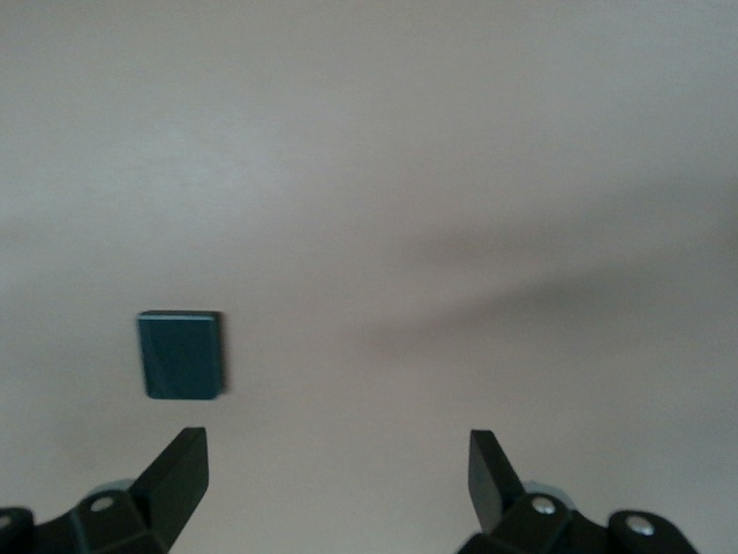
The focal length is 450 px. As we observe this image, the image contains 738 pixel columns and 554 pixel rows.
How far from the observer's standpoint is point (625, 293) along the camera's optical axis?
15.71 inches

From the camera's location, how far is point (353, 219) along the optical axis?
1.294 feet

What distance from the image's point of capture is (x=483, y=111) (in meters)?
0.372

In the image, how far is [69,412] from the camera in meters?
0.443

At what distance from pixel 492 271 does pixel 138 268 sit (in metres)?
0.324

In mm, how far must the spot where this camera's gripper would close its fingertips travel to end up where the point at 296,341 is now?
263

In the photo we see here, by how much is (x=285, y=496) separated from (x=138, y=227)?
0.301 metres

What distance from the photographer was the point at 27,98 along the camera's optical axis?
0.383 m

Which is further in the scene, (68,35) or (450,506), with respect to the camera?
(450,506)

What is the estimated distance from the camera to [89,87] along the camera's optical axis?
1.243 feet

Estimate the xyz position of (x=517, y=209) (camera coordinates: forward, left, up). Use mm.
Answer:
(387, -126, 60)

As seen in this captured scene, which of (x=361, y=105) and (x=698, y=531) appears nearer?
(x=361, y=105)

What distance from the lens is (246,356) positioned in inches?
16.72

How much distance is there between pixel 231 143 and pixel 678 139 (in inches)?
14.92

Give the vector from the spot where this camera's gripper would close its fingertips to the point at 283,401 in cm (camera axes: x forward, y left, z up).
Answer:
(26.9, 7.5, -5.9)

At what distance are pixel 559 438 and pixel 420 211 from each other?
0.258 metres

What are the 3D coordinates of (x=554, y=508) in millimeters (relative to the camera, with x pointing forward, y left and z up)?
(102, -42, -53)

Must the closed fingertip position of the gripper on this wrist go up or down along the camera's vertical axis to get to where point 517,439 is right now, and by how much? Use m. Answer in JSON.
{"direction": "down", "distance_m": 0.096}

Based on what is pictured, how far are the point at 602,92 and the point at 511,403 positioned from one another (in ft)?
0.934

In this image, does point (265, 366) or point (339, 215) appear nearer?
point (339, 215)

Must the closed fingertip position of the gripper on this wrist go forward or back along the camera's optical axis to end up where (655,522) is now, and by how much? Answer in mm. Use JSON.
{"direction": "back", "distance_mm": 69}

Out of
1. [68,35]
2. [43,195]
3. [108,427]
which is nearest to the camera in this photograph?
[68,35]

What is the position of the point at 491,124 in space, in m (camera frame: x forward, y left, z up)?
(0.374, -0.101, 0.130)

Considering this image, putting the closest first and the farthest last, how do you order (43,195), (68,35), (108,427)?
(68,35) → (43,195) → (108,427)

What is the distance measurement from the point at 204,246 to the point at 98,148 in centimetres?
12.4

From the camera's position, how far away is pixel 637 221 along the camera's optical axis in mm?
385

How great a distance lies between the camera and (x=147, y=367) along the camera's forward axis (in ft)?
1.358
